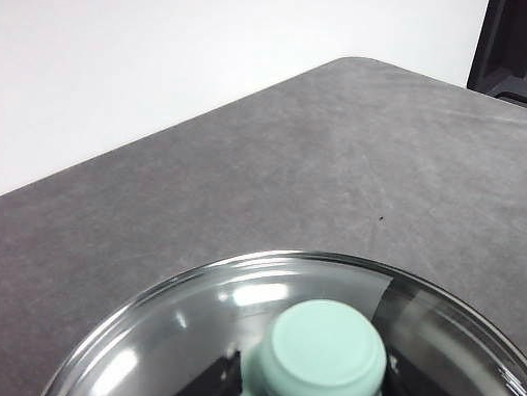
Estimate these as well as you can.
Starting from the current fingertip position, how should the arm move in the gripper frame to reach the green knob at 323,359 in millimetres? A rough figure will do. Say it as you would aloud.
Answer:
right by two millimetres / up by nine millimetres / back by twelve millimetres
